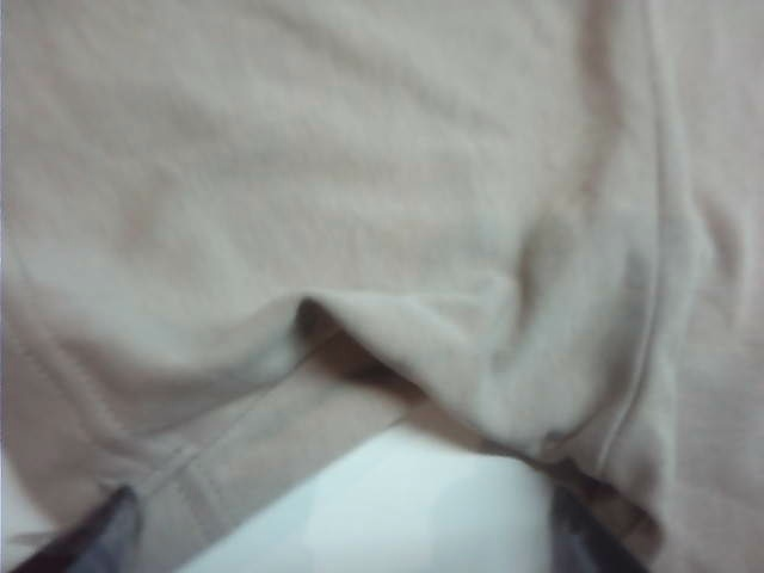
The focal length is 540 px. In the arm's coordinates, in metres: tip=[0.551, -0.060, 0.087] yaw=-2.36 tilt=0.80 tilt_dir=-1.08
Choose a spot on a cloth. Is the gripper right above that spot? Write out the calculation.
Cloth: pixel (290, 214)
Going straight down, the gripper lands at: (308, 484)
Error right in the picture ≈ -0.009 m
Error up in the picture ≈ 0.064 m
Picture right, in the arm's axes = (cos(yaw), sin(yaw)) = (cos(-2.36), sin(-2.36)) = (-0.710, -0.704)
Picture up, in the arm's axes = (-sin(yaw), cos(yaw)) = (0.704, -0.710)
Move = error right · picture right + error up · picture up = -0.009 · (-0.710, -0.704) + 0.064 · (0.704, -0.710) = (0.051, -0.039) m
New position = tip + move = (0.551, -0.060) + (0.051, -0.039) = (0.602, -0.099) m
Length of the move = √(0.051² + (-0.039)²) = 0.064 m
Lined up (within 0.02 m)? 0.064 ≥ 0.02, so no
